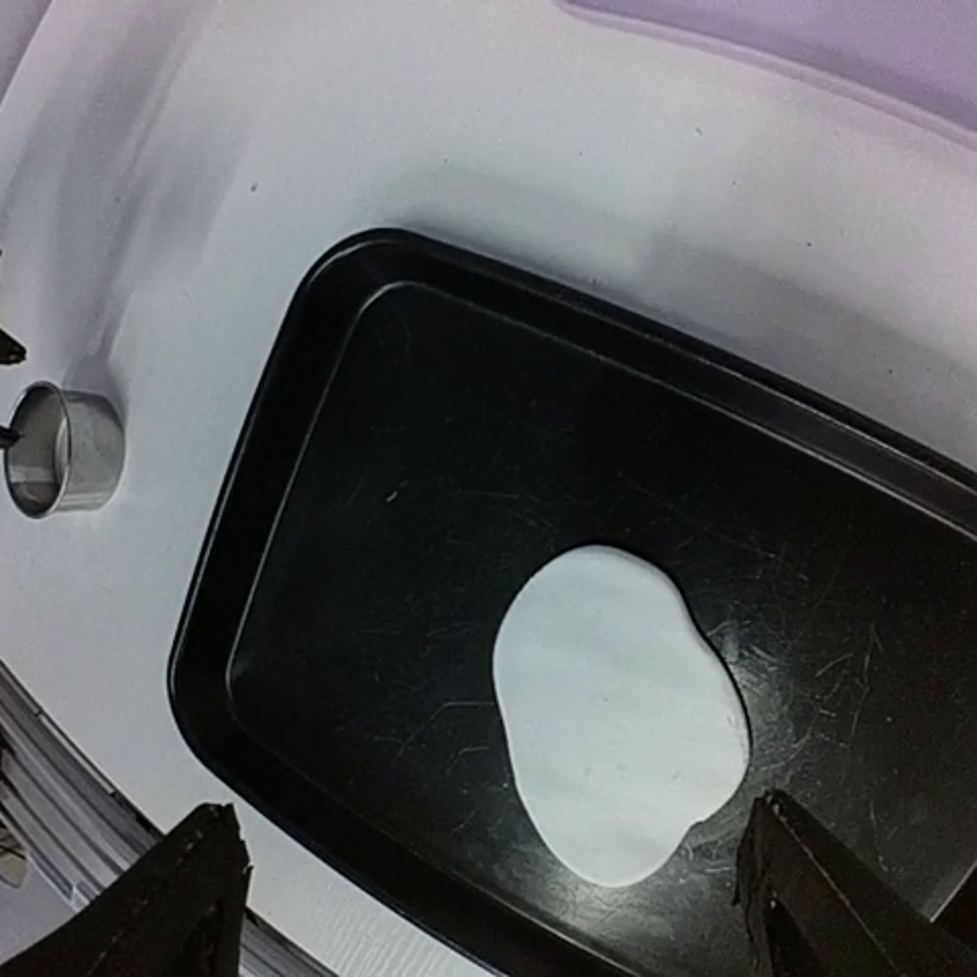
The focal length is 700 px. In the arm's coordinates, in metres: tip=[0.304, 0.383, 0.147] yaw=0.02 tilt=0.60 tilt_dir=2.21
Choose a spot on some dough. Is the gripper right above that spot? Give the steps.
Dough: at (619, 713)
Spot straight below the gripper: (646, 647)
Offset right in the picture ~ -0.009 m
Offset up in the picture ~ -0.025 m
Picture right, in the arm's axes = (cos(yaw), sin(yaw)) = (cos(0.02), sin(0.02)) = (1.000, 0.020)
Picture up, in the arm's axes = (-sin(yaw), cos(yaw)) = (-0.020, 1.000)
Move = offset right * picture right + offset up * picture up = -0.009 * (1.000, 0.020) + (-0.025) * (-0.020, 1.000) = (-0.008, -0.025) m
Goal = tip + move = (0.304, 0.383) + (-0.008, -0.025) = (0.296, 0.358) m
Length of the move = sqrt((-0.008)**2 + (-0.025)**2) = 0.026 m
Lined up (within 0.02 m)? 0.026 >= 0.02, so no
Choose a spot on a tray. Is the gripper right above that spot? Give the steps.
Tray: at (365, 408)
Spot straight below the gripper: (646, 647)
Offset right in the picture ~ -0.110 m
Offset up in the picture ~ 0.088 m
Picture right, in the arm's axes = (cos(yaw), sin(yaw)) = (cos(0.02), sin(0.02)) = (1.000, 0.020)
Picture up, in the arm's axes = (-sin(yaw), cos(yaw)) = (-0.020, 1.000)
Move = offset right * picture right + offset up * picture up = -0.110 * (1.000, 0.020) + 0.088 * (-0.020, 1.000) = (-0.112, 0.086) m
Goal = tip + move = (0.304, 0.383) + (-0.112, 0.086) = (0.192, 0.469) m
Length of the move = sqrt((-0.112)**2 + 0.086**2) = 0.141 m
Lined up (within 0.02 m)? 0.141 >= 0.02, so no
